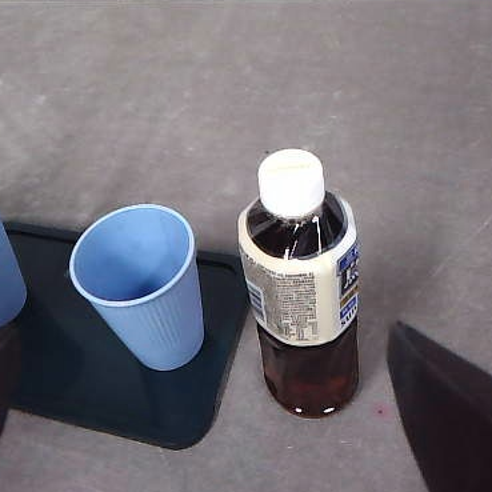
lateral move to align with the bottle: Right 4.7 centimeters
remaining stroke from the jaw tips to the tray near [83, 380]: 26.6 centimeters
lateral correction for the tray: Left 8.9 centimeters
remaining stroke from the jaw tips to the bottle: 15.6 centimeters
the tray vert. offset from the gripper's centerline, wrist cam: Down 21.7 centimeters
